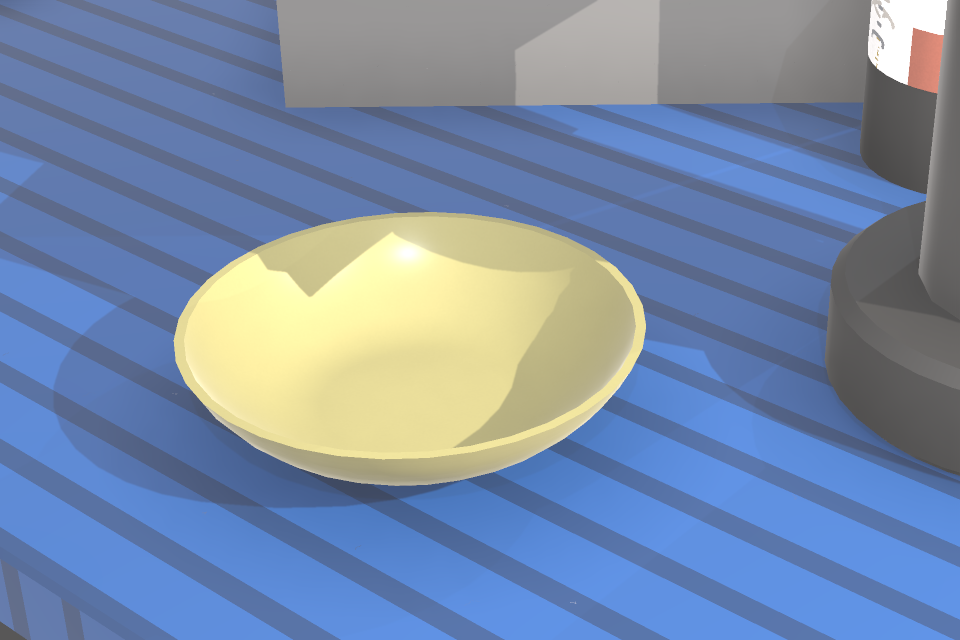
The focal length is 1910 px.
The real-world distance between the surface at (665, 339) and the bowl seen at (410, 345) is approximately 3.2 inches.
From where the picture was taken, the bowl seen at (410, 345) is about 23.9 inches away.
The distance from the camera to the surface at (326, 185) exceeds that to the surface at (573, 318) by 4.7 inches.
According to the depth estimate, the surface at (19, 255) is 26.4 inches from the camera.
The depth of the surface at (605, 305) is 23.0 inches.
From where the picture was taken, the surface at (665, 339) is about 24.1 inches away.
